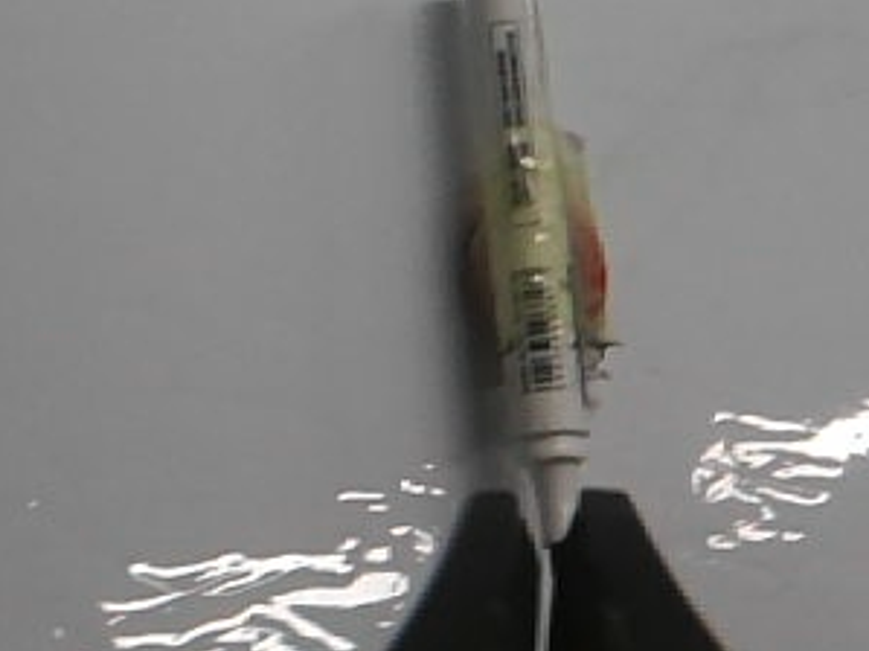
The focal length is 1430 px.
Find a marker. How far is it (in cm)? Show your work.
Location: (533, 277)
Edge pixels: (483, 228), (570, 218)
Apparent size = √((570 − 483)² + (228 − 218)²) = 88 px
Physical size ≈ 1.7 cm
Distance = focal length × physical size ÷ apparent size = 1430 × 1.7 ÷ 88 = 27.6 cm
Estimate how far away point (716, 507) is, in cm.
28.8
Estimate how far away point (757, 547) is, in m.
0.29
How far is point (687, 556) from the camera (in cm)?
28.2
